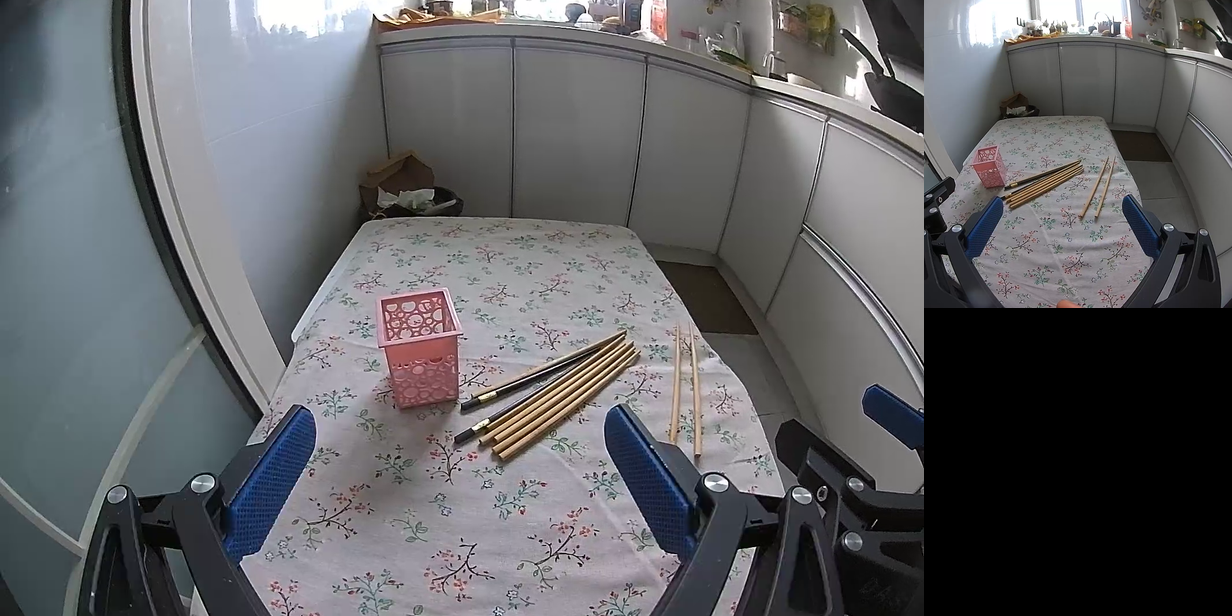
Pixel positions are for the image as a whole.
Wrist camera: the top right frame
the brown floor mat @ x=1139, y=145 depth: 108.4 cm
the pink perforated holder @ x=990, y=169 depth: 33.7 cm
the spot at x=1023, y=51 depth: 83.1 cm
